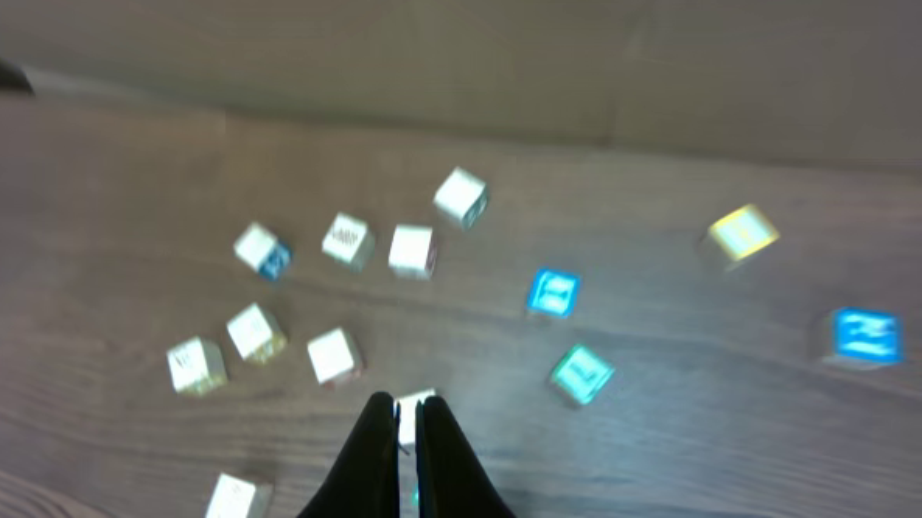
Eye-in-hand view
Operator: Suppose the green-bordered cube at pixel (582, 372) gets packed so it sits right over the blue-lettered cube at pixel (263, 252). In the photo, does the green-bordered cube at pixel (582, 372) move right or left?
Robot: left
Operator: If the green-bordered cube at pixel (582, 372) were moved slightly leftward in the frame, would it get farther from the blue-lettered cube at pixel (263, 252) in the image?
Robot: no
